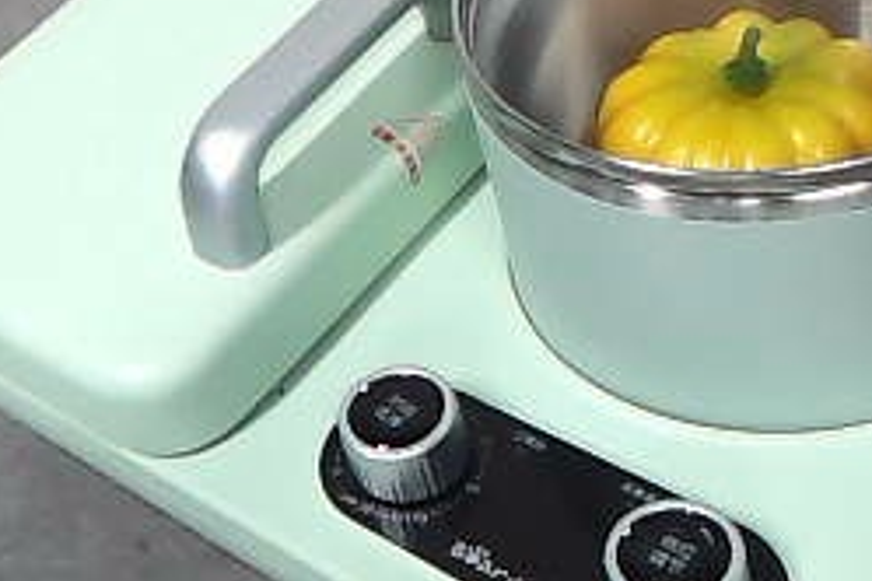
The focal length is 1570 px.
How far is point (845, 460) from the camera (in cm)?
39.9
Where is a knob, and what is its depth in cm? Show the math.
Location: (400, 425)
Edge pixels: (383, 371), (426, 501)
Size in pixels = √((426 − 383)² + (501 − 371)²) = 137 px
Real size ≈ 3.8 cm
Distance = focal length × real size / size in pixels = 1570 × 3.8 / 137 = 43.5 cm
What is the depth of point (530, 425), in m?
0.43
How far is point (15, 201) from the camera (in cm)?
49.3
